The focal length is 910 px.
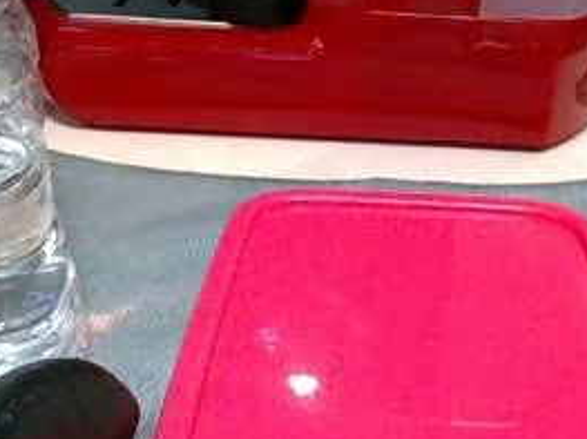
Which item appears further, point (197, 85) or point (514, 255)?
point (197, 85)

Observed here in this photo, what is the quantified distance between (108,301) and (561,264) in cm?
15.1

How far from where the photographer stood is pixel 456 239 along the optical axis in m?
0.129

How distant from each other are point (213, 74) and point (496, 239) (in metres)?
0.249

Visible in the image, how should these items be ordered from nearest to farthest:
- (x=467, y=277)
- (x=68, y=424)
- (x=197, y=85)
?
(x=68, y=424)
(x=467, y=277)
(x=197, y=85)

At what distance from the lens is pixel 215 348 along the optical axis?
0.342ft

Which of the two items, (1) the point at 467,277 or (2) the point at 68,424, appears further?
(1) the point at 467,277

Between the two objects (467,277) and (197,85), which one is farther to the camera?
(197,85)

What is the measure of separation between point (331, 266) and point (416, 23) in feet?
0.793

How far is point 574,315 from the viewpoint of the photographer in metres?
0.111

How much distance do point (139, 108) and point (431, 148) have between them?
11.8cm

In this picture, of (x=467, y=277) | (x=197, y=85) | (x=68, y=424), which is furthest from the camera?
(x=197, y=85)

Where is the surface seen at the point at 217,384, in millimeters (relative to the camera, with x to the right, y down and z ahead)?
(-8, 18, 98)

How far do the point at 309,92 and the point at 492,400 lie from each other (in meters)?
0.274

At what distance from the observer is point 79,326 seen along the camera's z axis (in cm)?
20.9

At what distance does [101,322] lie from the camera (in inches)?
9.27

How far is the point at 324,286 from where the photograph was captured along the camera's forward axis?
0.118 meters

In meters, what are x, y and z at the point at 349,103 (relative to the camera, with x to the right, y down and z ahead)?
(0.022, -0.044, 0.361)

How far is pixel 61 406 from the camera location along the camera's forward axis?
0.081 meters

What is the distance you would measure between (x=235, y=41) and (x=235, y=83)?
16 millimetres

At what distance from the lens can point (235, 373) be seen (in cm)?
10.0

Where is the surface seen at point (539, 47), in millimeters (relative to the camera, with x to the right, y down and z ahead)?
(93, -65, 349)

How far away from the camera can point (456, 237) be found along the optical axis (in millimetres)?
130
